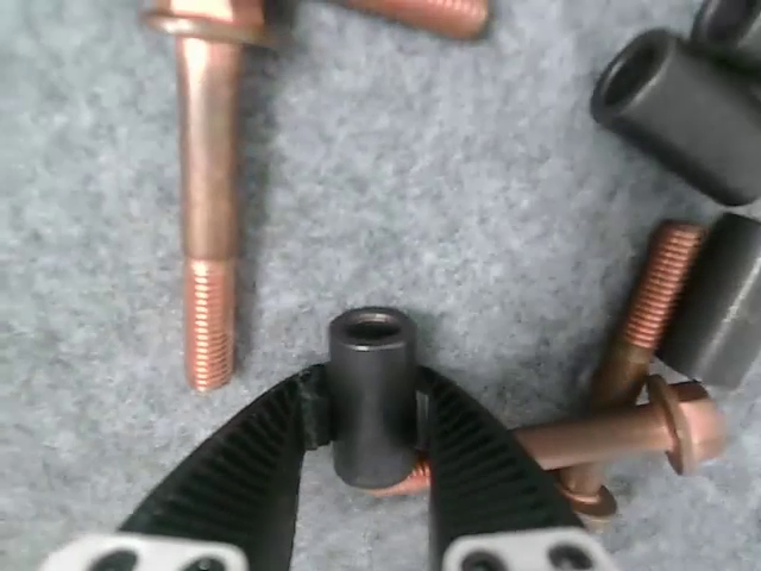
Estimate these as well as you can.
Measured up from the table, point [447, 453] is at 2.8 centimetres.
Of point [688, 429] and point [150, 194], point [150, 194] is lower.
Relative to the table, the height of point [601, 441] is 1.8 centimetres.
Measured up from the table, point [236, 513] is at 3.9 centimetres.
